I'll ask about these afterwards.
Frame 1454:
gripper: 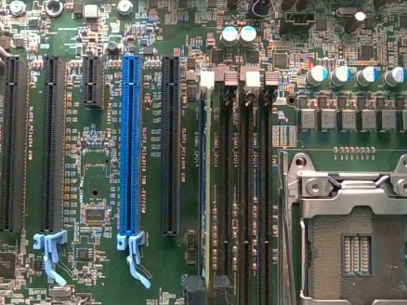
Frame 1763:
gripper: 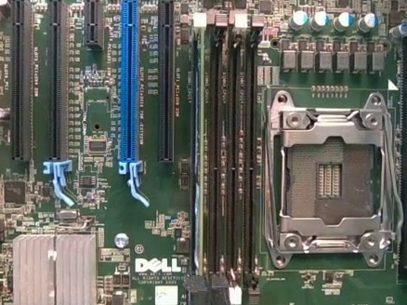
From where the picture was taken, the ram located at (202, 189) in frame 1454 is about 188 mm away.
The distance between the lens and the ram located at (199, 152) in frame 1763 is 205 mm.
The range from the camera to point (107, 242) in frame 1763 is 211 mm.
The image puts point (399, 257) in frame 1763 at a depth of 224 mm.
